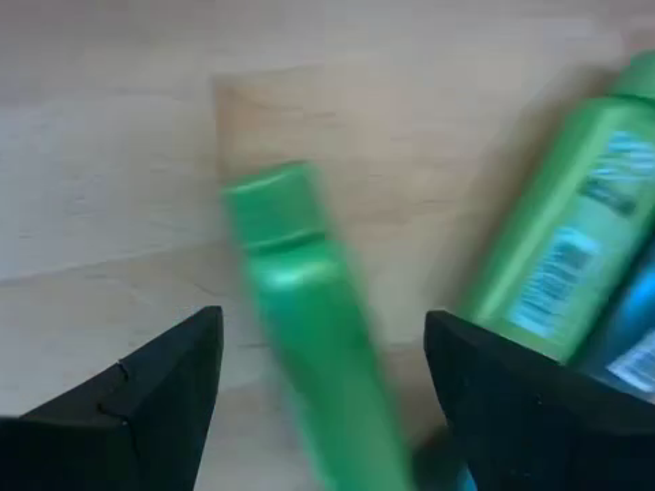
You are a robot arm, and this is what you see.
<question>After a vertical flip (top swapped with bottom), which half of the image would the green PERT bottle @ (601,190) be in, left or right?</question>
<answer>right</answer>
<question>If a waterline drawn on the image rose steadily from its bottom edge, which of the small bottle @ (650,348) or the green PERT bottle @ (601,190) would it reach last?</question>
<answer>the green PERT bottle</answer>
